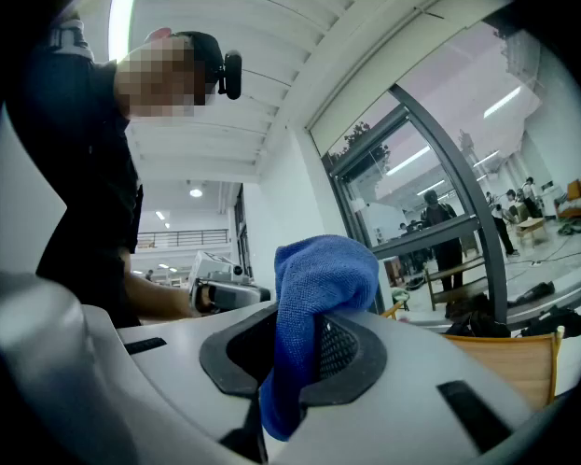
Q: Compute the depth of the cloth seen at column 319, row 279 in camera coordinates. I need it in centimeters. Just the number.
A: 8.6
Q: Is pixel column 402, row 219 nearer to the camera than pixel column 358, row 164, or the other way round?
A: pixel column 402, row 219
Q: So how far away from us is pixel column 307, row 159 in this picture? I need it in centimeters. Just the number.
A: 126.5
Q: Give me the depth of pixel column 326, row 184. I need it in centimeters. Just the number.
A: 126.4
